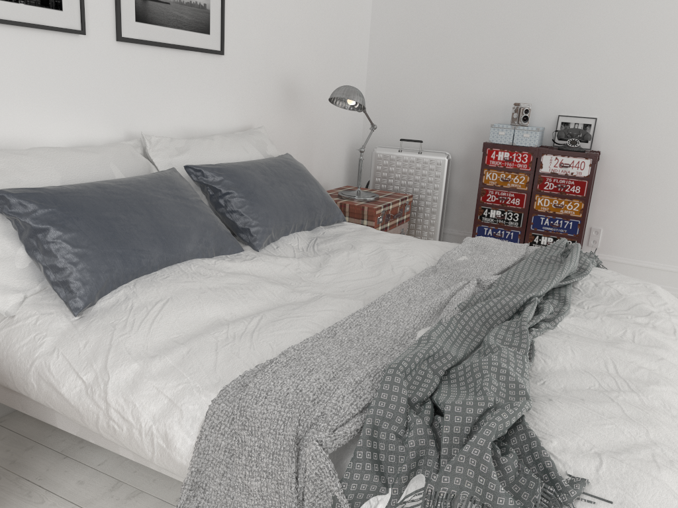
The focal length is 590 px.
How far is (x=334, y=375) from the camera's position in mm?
1389

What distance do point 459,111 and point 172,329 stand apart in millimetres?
3363

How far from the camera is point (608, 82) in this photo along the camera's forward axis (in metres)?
3.97

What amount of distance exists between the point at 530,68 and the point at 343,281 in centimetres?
273

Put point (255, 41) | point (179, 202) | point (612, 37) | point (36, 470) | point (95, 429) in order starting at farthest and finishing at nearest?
point (612, 37) → point (255, 41) → point (179, 202) → point (36, 470) → point (95, 429)

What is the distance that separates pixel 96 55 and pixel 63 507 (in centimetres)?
171

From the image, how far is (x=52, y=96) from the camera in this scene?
226cm

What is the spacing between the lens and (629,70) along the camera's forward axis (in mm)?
3904

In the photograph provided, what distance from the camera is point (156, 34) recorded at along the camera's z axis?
105 inches

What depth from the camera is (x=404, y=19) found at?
450cm

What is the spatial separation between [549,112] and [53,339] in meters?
3.65

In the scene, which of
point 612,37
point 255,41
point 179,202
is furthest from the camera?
point 612,37

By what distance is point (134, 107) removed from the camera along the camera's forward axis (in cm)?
263

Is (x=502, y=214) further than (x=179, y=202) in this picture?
Yes

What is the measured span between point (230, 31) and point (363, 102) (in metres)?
0.84

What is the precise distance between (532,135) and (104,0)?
2796mm

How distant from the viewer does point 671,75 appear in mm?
3804

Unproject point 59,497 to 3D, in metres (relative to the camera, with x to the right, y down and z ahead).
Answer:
(-0.83, 0.73, 1.75)

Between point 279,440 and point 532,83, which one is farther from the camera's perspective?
point 532,83

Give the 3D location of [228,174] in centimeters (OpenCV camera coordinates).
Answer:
(-48, -35, 255)

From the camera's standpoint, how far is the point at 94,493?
5.82ft

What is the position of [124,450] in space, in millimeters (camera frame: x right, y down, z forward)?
(-589, 540, 1609)

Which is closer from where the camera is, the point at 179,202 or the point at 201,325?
the point at 201,325
